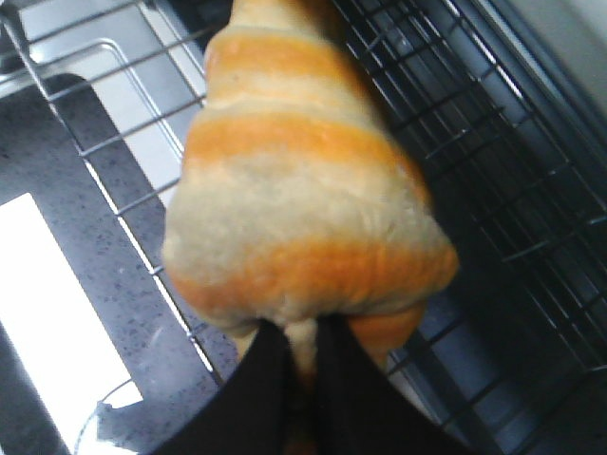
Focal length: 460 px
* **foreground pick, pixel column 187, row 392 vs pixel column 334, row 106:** pixel column 334, row 106
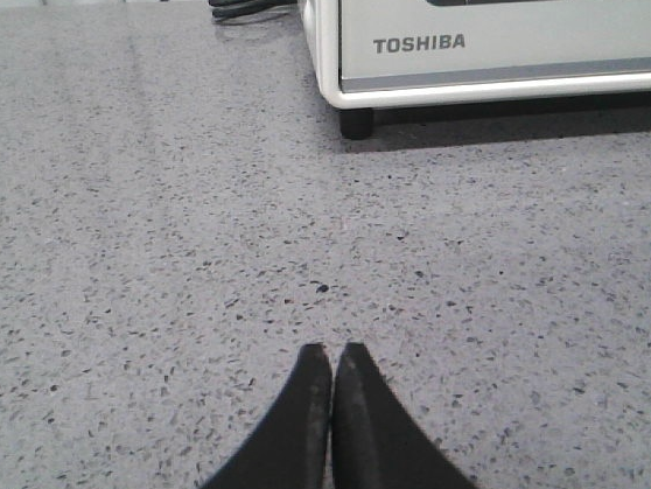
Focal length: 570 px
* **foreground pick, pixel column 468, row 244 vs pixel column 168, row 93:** pixel column 468, row 244
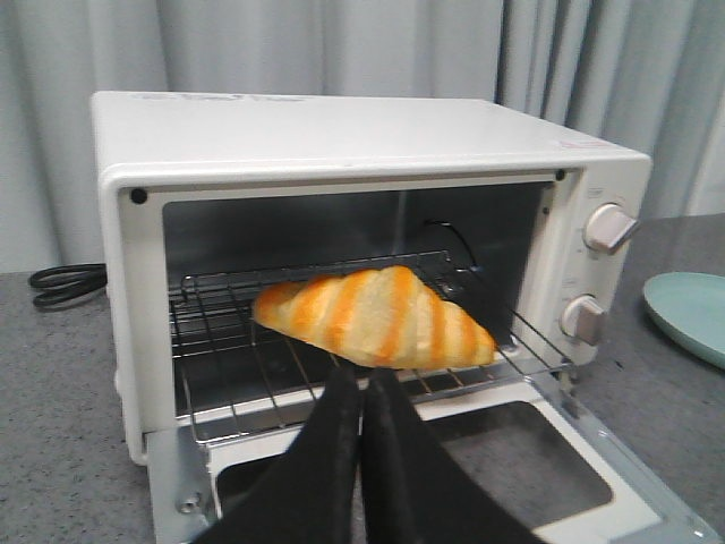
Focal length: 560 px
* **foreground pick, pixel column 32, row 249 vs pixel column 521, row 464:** pixel column 521, row 464
